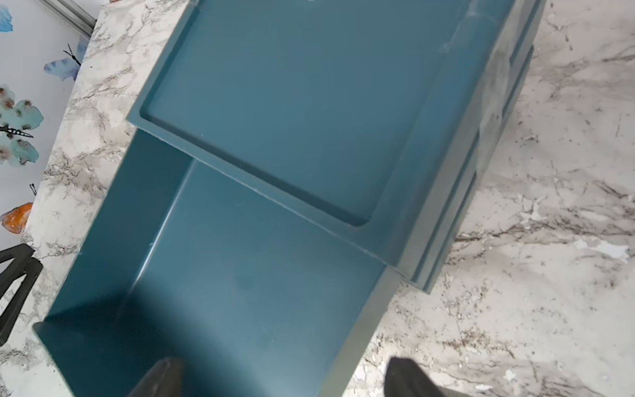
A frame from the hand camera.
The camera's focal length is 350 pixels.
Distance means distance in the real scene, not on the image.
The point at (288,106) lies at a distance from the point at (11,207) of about 29.3 in.
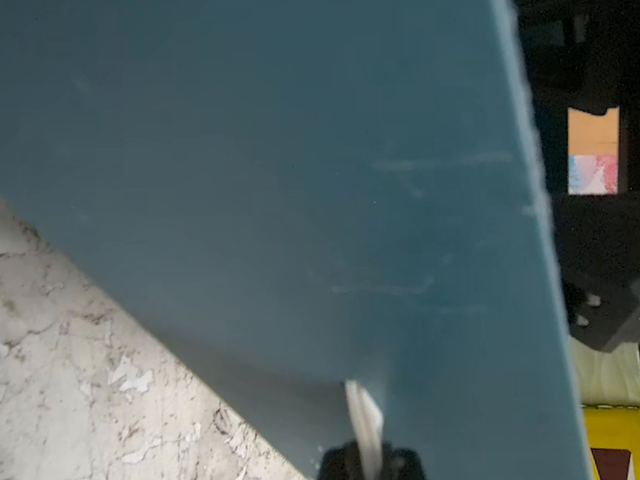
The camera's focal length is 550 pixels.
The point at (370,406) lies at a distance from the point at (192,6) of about 2.9 in.
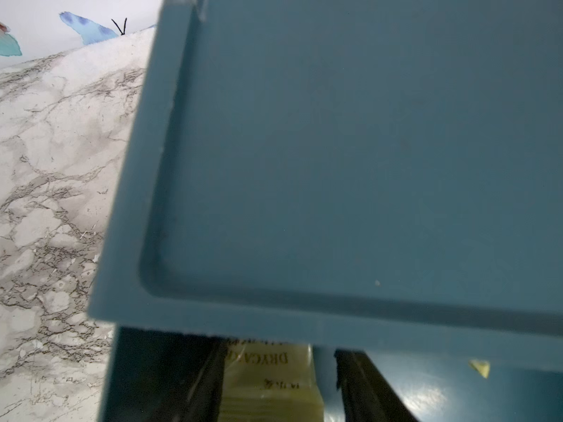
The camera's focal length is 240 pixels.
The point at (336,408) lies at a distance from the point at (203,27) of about 5.9 in.
